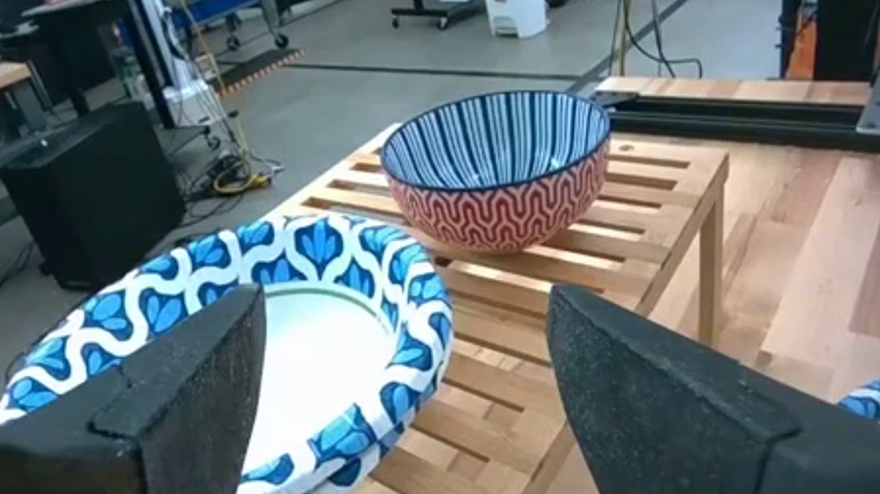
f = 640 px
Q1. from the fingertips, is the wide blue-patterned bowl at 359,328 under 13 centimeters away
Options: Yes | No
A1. No

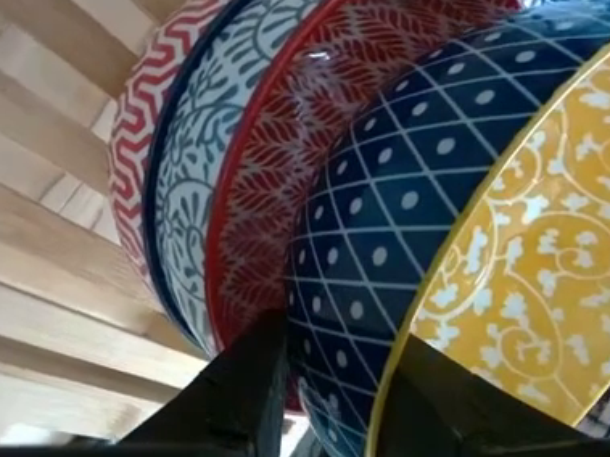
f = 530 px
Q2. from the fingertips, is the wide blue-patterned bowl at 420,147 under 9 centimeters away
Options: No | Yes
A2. Yes

